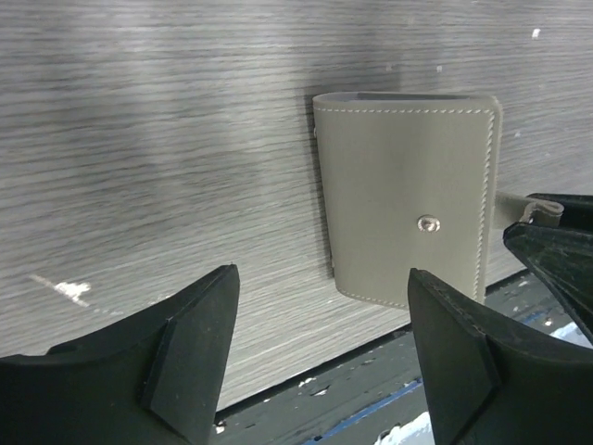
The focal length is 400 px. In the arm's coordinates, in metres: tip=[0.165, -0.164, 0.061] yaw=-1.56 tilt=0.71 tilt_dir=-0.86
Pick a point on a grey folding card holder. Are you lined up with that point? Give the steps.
Grey folding card holder: pixel (406, 144)
Spot straight below the gripper: (262, 224)
Gap right in the picture ≈ 0.044 m
Gap up in the picture ≈ 0.041 m
Picture right, in the arm's axes = (cos(yaw), sin(yaw)) = (cos(-1.56), sin(-1.56)) = (0.011, -1.000)
Picture up, in the arm's axes = (-sin(yaw), cos(yaw)) = (1.000, 0.011)
Move = gap right × picture right + gap up × picture up = 0.044 × (0.011, -1.000) + 0.041 × (1.000, 0.011) = (0.041, -0.044) m
New position = tip + move = (0.165, -0.164) + (0.041, -0.044) = (0.206, -0.208) m
Distance to move = √(0.041² + (-0.044)²) = 0.060 m
Lined up (within 0.02 m)? 0.060 ≥ 0.02, so no
